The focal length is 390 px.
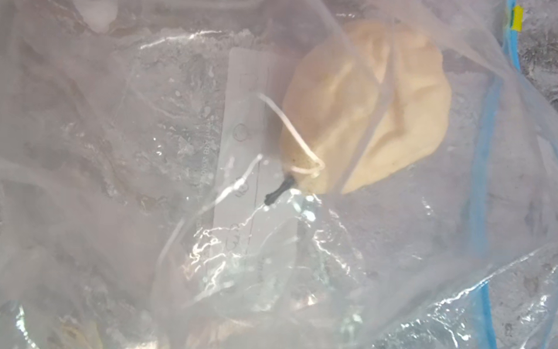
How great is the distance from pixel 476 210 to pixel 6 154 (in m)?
0.291

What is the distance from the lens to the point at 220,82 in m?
0.208

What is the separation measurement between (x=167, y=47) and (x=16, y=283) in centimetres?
13.2

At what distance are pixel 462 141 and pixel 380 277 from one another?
0.099 m

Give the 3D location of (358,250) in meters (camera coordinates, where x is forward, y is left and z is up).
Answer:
(0.259, -0.045, -0.043)

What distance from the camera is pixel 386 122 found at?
218 mm

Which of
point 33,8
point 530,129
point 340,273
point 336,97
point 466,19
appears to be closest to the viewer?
point 33,8

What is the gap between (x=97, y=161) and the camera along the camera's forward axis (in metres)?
0.181

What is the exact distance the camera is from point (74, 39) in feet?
0.563

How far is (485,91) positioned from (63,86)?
10.38 inches

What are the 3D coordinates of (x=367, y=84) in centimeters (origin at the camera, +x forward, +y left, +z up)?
(21.3, -4.1, 4.2)

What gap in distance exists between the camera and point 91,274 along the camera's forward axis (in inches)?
7.21

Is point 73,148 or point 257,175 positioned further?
point 257,175

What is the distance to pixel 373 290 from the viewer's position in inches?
10.49

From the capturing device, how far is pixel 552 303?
13.58 inches

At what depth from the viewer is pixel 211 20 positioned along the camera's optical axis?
0.203 meters

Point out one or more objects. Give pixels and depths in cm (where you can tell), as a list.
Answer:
- clear zip-top bag (330, 268)
- pale pear (366, 103): 21.3 cm

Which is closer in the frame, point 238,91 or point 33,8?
point 33,8
